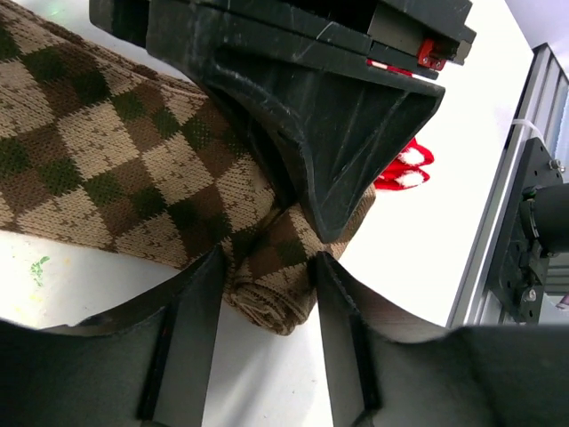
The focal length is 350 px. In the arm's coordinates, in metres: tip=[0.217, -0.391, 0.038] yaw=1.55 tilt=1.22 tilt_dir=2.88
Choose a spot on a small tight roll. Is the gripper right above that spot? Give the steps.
Small tight roll: pixel (271, 298)
Going straight down, the gripper lands at: (269, 257)
Error right in the picture ≈ 0.000 m
Error up in the picture ≈ -0.017 m
Picture right, in the arm's axes = (cos(yaw), sin(yaw)) = (cos(1.55), sin(1.55)) = (0.021, 1.000)
Picture up, in the arm's axes = (-sin(yaw), cos(yaw)) = (-1.000, 0.021)
Move = error right × picture right + error up × picture up = 0.000 × (0.021, 1.000) + (-0.017) × (-1.000, 0.021) = (0.017, 0.000) m
Target = tip + move = (0.217, -0.391) + (0.017, 0.000) = (0.234, -0.391) m
Distance to move = √(0.017² + 0.000²) = 0.017 m
Lined up (within 0.02 m)? 0.017 < 0.02, so yes
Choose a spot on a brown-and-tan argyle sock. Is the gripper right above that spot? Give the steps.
Brown-and-tan argyle sock: pixel (133, 160)
Going straight down, the gripper lands at: (269, 257)
Error right in the picture ≈ -0.057 m
Error up in the picture ≈ 0.036 m
Picture right, in the arm's axes = (cos(yaw), sin(yaw)) = (cos(1.55), sin(1.55)) = (0.021, 1.000)
Picture up, in the arm's axes = (-sin(yaw), cos(yaw)) = (-1.000, 0.021)
Move = error right × picture right + error up × picture up = -0.057 × (0.021, 1.000) + 0.036 × (-1.000, 0.021) = (-0.037, -0.056) m
Target = tip + move = (0.217, -0.391) + (-0.037, -0.056) = (0.180, -0.447) m
Distance to move = √((-0.037)² + (-0.056)²) = 0.067 m
Lined up (within 0.02 m)? 0.067 ≥ 0.02, so no
